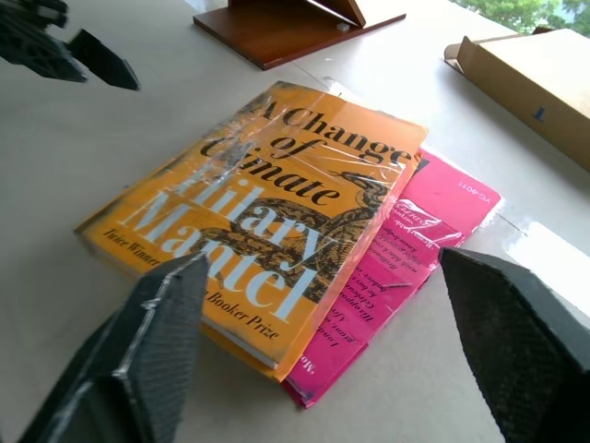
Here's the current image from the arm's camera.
the spot at pixel column 376, row 269 z-depth ... 24.8 cm
depth separation the spot at pixel column 361, row 264 to the spot at pixel column 360, row 66 ... 21.4 cm
the spot at pixel column 220, row 30 camera range ... 47.9 cm
the spot at pixel column 551, row 301 distance from viewpoint ... 6.7 cm
the spot at pixel column 454, row 250 camera range ... 9.6 cm
